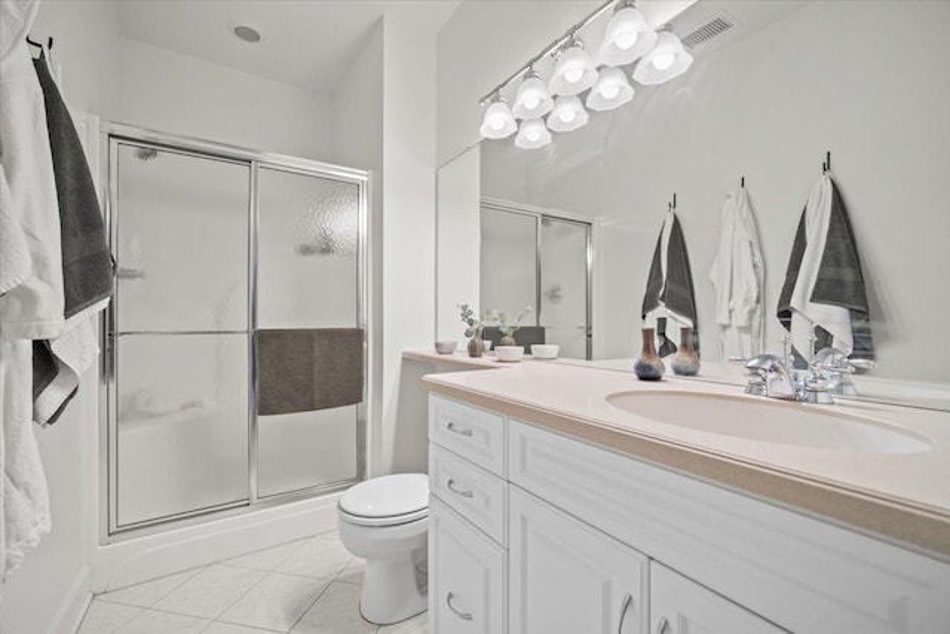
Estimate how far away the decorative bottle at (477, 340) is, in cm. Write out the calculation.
Edge pixels: (474, 327), (477, 357)
True size ≈ 14.4 cm
Size in the image = √((477 − 474)² + (357 − 327)²) = 30 px
Focal length ≈ 420 px
Depth = focal length × true size ÷ size in the image = 420 × 14.4 ÷ 30 = 201.6 cm
